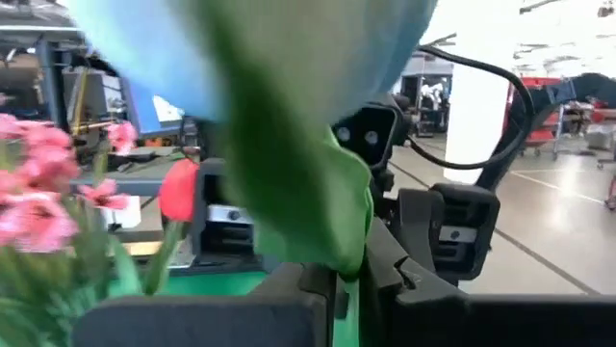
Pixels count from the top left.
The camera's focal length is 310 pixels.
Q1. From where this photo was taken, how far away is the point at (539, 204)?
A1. approximately 3.53 m

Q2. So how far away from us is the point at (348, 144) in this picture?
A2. approximately 0.21 m

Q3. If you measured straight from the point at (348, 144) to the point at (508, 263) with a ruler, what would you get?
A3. approximately 2.70 m

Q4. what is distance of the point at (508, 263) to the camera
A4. approximately 2.36 m

